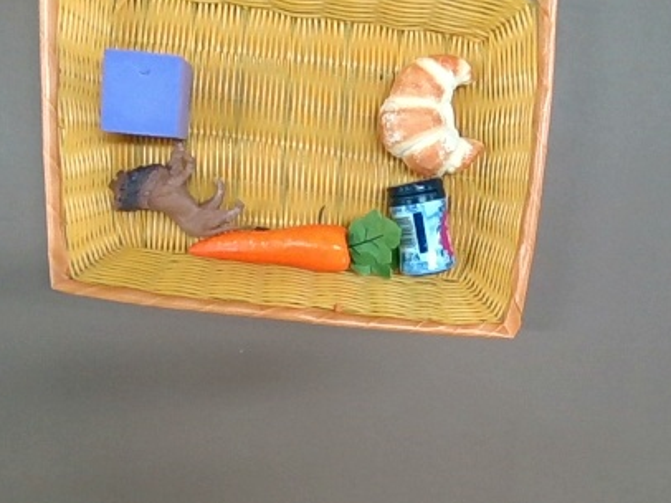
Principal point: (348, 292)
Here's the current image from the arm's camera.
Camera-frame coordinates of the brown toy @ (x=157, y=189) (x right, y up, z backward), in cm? (-15.9, 8.6, -53.6)
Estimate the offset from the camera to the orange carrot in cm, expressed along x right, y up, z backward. (-2.7, 3.8, -54.5)
